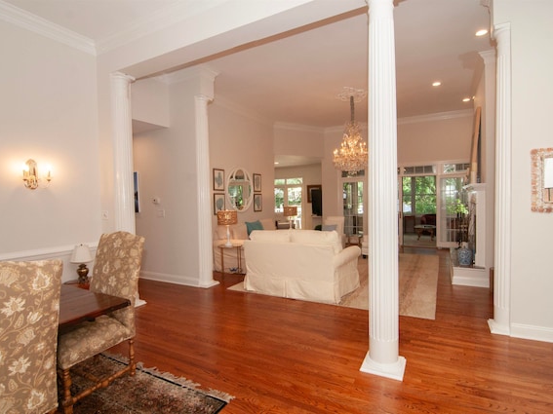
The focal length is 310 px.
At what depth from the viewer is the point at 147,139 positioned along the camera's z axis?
583 centimetres

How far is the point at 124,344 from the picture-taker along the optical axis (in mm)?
3211

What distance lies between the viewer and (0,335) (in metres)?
1.42

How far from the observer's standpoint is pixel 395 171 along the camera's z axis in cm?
240

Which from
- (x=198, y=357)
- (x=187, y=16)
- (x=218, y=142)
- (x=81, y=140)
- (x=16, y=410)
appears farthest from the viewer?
(x=218, y=142)

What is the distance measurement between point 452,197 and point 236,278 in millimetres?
6263

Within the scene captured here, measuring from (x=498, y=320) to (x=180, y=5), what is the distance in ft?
15.7

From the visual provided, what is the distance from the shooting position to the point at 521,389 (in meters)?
2.19

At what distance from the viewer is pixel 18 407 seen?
153cm

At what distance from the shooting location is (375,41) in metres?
2.42

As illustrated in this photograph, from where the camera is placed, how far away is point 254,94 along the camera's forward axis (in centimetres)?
637

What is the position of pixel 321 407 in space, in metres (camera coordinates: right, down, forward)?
(0.31, 1.39, 2.11)

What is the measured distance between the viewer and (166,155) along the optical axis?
5.59m

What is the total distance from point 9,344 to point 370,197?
234 centimetres

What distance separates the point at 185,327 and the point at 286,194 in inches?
396

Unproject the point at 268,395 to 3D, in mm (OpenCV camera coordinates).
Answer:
(-55, 1395, 2279)

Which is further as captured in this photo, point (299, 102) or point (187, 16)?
point (299, 102)

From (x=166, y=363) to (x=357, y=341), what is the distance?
1808 millimetres

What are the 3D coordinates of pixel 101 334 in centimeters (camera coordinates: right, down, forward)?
(-126, 93, 228)

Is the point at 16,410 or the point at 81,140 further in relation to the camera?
the point at 81,140

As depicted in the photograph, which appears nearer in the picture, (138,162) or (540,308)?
(540,308)

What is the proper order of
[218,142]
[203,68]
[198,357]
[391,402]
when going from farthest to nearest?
[218,142] → [203,68] → [198,357] → [391,402]

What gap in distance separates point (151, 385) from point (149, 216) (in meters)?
3.88
